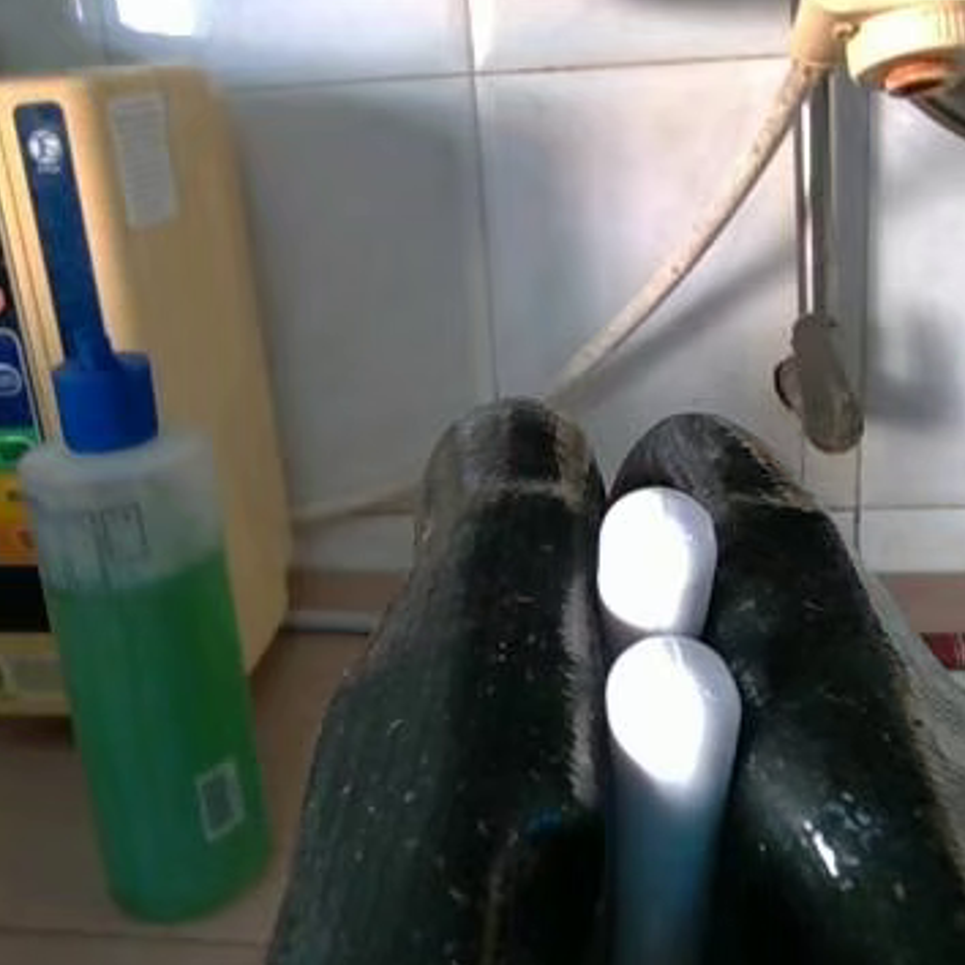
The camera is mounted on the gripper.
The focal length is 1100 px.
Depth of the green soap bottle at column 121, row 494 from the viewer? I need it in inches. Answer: ~13.7 in
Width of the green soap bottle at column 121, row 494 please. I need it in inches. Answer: ~2.2 in
